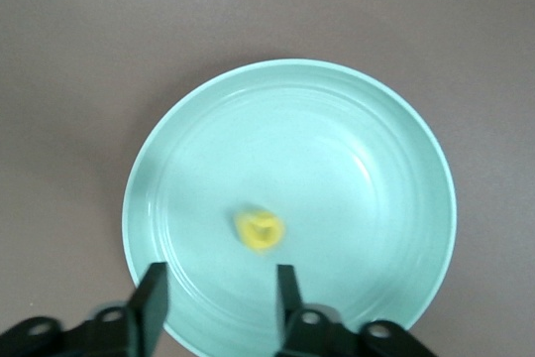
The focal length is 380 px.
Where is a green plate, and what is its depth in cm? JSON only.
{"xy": [307, 141], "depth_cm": 24.0}
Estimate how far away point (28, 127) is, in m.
0.244
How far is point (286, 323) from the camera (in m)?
0.121
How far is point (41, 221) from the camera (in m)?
0.252
